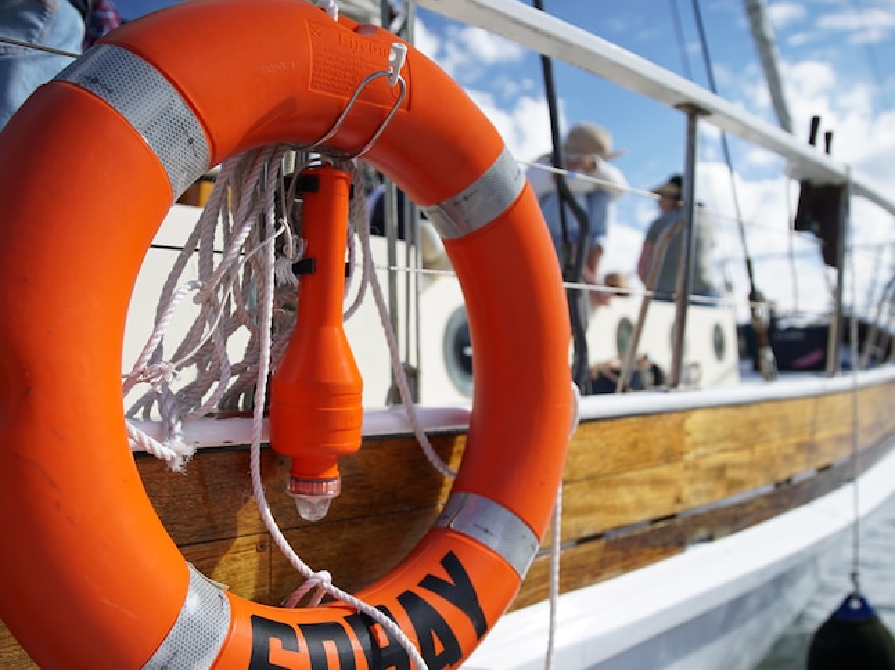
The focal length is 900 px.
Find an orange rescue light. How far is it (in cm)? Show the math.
Pixel: (317, 356)
Opposite edges: (312, 519), (326, 168)
Apparent size = sqrt((326 - 312)^2 + (519 - 168)^2) = 351 px
True size: about 39.0 cm
Distance from the camera = focal length * true size / apparent size = 900 * 39.0 / 351 = 100.0 cm
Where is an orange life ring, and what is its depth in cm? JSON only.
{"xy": [72, 413], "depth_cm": 81.2}
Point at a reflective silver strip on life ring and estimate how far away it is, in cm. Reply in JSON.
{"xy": [173, 659], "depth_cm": 84.9}
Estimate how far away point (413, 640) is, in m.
0.997
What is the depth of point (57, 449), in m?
0.801
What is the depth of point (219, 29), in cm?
91.0
